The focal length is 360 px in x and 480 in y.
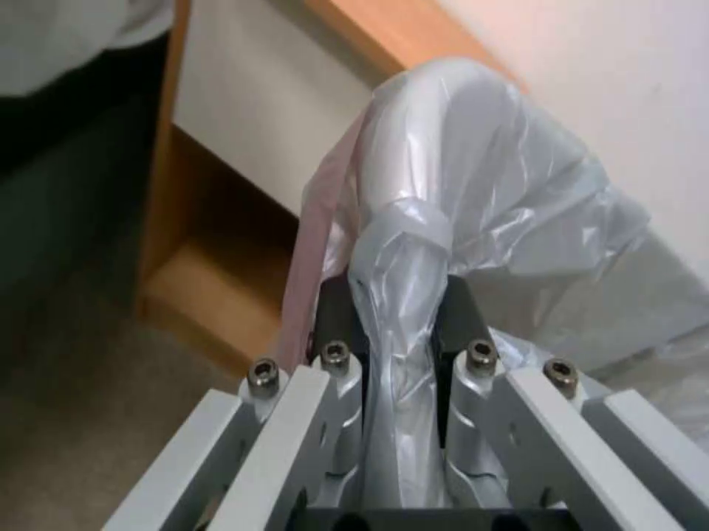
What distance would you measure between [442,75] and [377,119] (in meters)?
0.024

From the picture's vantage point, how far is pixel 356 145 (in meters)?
0.130

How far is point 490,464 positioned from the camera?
0.306 feet

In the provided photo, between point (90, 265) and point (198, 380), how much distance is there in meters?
0.206

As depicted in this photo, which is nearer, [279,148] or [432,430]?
[432,430]

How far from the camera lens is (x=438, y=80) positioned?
119mm

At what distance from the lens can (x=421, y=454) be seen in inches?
3.71

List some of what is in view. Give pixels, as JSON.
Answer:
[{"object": "pink band", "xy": [314, 244]}]

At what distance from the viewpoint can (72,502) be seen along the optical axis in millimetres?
402

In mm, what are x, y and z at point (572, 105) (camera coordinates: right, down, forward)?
(358, -200, 595)

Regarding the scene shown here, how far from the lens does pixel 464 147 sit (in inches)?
5.10

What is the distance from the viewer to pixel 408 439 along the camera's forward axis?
0.095 metres

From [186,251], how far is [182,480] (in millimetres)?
541

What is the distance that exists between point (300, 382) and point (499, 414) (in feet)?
0.155

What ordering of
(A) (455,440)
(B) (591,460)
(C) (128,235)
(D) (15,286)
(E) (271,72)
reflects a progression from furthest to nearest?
(C) (128,235) → (D) (15,286) → (E) (271,72) → (A) (455,440) → (B) (591,460)

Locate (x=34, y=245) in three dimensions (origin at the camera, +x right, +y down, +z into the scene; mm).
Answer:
(-416, -19, 459)

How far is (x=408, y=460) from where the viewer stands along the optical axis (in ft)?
0.308

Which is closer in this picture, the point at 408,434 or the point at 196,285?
the point at 408,434
